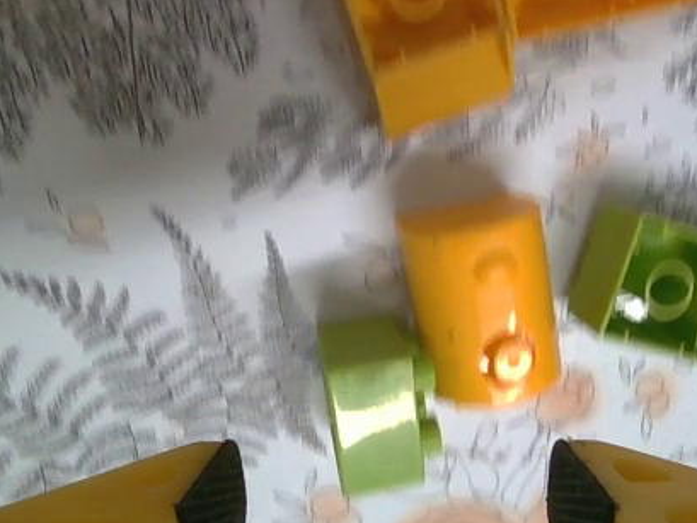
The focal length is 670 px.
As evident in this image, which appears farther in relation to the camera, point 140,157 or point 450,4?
point 140,157

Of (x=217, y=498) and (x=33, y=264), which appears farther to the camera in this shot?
(x=33, y=264)

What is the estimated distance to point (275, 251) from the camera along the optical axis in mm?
168

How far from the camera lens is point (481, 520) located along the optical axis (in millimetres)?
195

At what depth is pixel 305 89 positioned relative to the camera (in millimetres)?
159

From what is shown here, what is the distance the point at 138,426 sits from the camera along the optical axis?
17.6cm

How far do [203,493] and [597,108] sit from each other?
5.43 inches

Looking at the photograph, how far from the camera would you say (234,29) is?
15.4 cm

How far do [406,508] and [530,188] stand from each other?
9.6 centimetres

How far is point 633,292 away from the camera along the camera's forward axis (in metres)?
0.162

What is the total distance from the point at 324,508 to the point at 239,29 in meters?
0.129

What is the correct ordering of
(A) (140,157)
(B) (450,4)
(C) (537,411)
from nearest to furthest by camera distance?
(B) (450,4)
(A) (140,157)
(C) (537,411)

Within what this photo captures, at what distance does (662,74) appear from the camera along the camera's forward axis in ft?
0.550

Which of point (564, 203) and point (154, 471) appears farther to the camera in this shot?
point (564, 203)

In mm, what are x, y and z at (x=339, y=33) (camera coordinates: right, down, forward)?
(-2, -55, 157)

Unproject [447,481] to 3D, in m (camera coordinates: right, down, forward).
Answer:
(0.028, 0.062, 0.190)

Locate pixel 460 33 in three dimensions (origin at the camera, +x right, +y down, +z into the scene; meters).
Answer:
(0.024, -0.049, 0.139)

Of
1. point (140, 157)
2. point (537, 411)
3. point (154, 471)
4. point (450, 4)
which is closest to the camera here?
point (154, 471)

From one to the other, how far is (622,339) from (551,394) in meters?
0.035

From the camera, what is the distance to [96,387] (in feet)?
0.564

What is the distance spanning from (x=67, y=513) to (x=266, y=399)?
0.104 meters

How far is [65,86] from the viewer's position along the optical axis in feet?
0.503

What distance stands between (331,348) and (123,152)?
0.067 metres
